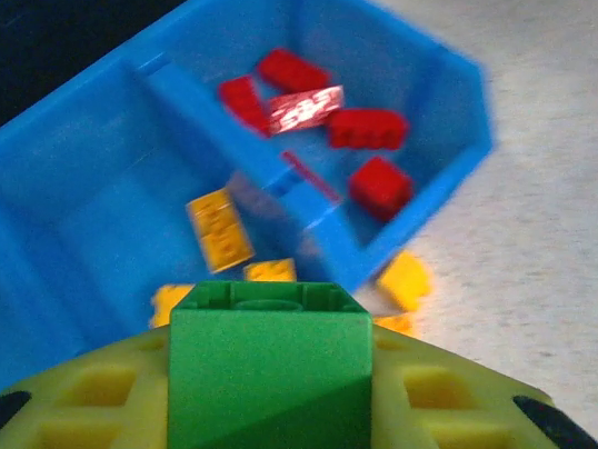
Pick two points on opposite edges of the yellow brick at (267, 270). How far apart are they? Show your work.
Real size ≈ 3.5 cm
Edge pixels: (245, 270), (293, 270)
Size in the image = 293 − 245 = 48 px
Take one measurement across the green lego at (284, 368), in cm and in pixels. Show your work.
Real size ≈ 3.2 cm
Edge pixels: (169, 368), (371, 368)
Size in the image = 371 − 169 = 202 px
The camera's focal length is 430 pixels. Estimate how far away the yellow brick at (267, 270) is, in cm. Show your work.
Distance from the camera = focal length × real size ÷ size in the image = 430 × 3.5 ÷ 48 = 31.4 cm
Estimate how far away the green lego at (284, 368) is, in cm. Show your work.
Distance from the camera = focal length × real size ÷ size in the image = 430 × 3.2 ÷ 202 = 6.8 cm
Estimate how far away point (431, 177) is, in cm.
37.1
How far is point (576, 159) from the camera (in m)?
0.370
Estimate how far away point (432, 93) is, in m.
0.325
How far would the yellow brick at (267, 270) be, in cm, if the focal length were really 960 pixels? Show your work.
Distance from the camera = focal length × real size ÷ size in the image = 960 × 3.5 ÷ 48 = 70.0 cm
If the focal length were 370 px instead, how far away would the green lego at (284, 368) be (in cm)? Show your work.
Distance from the camera = focal length × real size ÷ size in the image = 370 × 3.2 ÷ 202 = 5.9 cm
